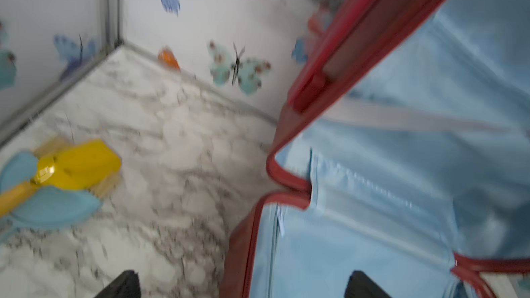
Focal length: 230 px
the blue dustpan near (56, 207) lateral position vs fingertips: left 23 centimetres
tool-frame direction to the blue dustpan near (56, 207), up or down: down
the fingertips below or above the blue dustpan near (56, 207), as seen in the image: below
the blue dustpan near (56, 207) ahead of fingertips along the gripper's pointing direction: 16 centimetres
